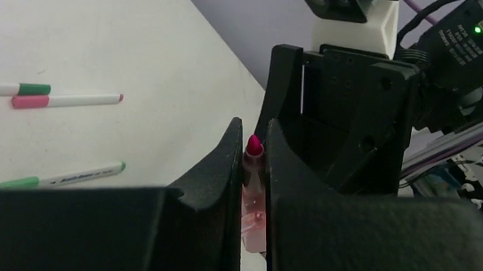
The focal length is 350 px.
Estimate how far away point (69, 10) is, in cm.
45.8
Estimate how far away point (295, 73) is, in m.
0.22
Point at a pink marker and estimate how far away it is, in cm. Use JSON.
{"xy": [20, 101], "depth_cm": 33.9}
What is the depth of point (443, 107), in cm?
29.2
